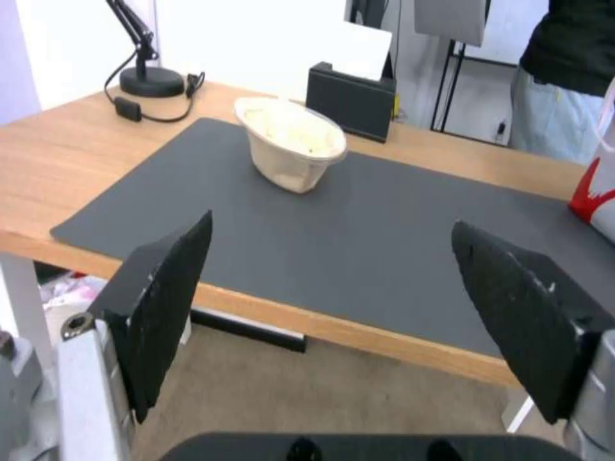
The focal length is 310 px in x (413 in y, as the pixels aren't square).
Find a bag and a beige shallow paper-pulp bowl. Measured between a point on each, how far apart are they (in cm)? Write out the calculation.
Bag: pixel (592, 202), depth ≈ 53.0 cm
Beige shallow paper-pulp bowl: pixel (289, 162), depth ≈ 44.0 cm
Offset in the image plane ≈ 51.9 cm
Depth offset = 53.0 - 44.0 = 9.0 cm
Straight-line distance = √(offset in the image plane² + depth offset²) = √(51.9² + 9.0²) = 52.7 cm
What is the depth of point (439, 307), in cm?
34.9
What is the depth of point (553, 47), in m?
1.12
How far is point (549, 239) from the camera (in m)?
0.49
